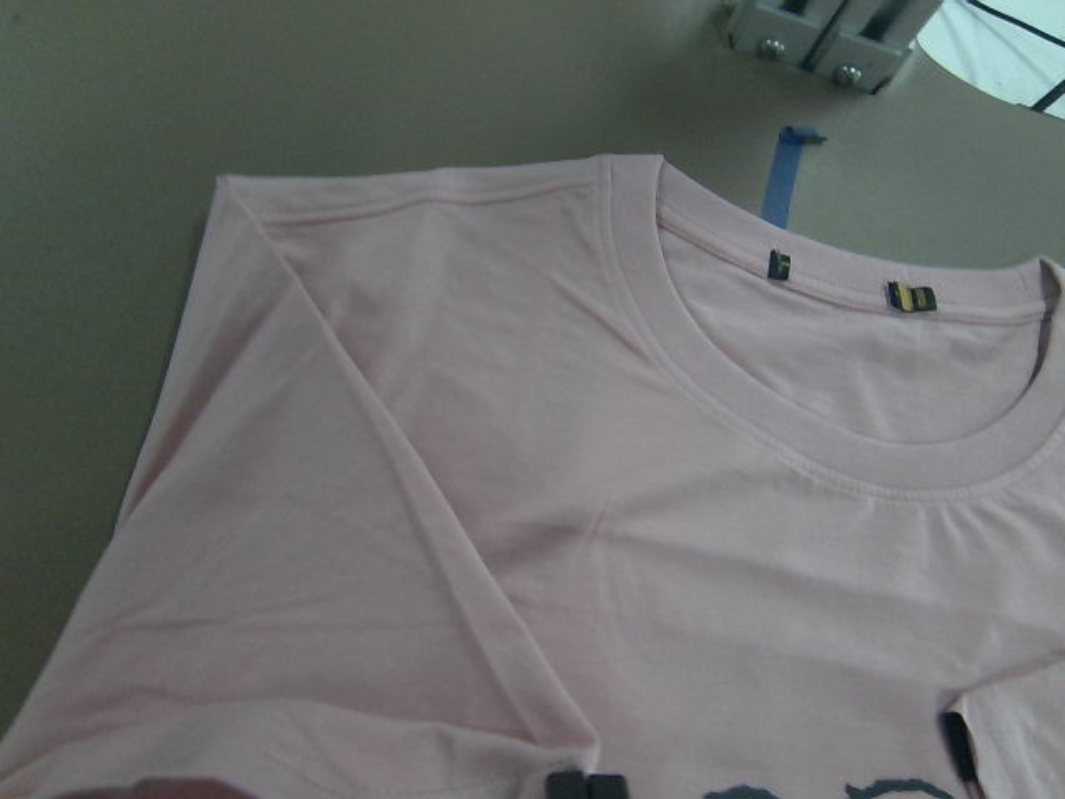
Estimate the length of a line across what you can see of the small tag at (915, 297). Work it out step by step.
Real size ≈ 1.8 cm
Opposite edges: (887, 297), (934, 297)
Size in pixels = 934 - 887 = 47 px
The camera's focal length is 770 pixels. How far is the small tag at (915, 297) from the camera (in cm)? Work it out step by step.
Depth = focal length · real size / size in pixels = 770 · 1.8 / 47 = 29.5 cm
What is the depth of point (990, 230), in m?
0.304
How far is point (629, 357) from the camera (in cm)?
25.8
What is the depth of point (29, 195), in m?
0.244
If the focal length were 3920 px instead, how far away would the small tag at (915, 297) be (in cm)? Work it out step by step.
Depth = focal length · real size / size in pixels = 3920 · 1.8 / 47 = 150.1 cm
